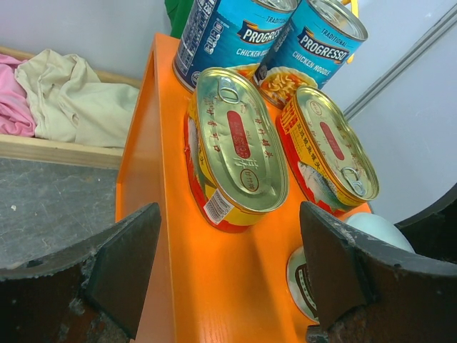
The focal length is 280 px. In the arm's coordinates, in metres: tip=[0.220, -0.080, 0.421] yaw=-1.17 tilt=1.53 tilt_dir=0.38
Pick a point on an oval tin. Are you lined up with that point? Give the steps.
Oval tin: at (237, 166)
Spot straight below the gripper: (189, 248)
Gap right in the picture ~ 0.019 m
Gap up in the picture ~ 0.053 m
Picture right, in the arm's axes = (cos(yaw), sin(yaw)) = (cos(-1.17), sin(-1.17)) = (0.390, -0.921)
Picture up, in the arm's axes = (-sin(yaw), cos(yaw)) = (0.921, 0.390)
Move = gap right * picture right + gap up * picture up = 0.019 * (0.390, -0.921) + 0.053 * (0.921, 0.390) = (0.056, 0.003) m
Goal = tip + move = (0.220, -0.080) + (0.056, 0.003) = (0.276, -0.077) m
Length of the move = sqrt(0.056**2 + 0.003**2) = 0.056 m
Lined up (within 0.02 m)? 0.056 >= 0.02, so no
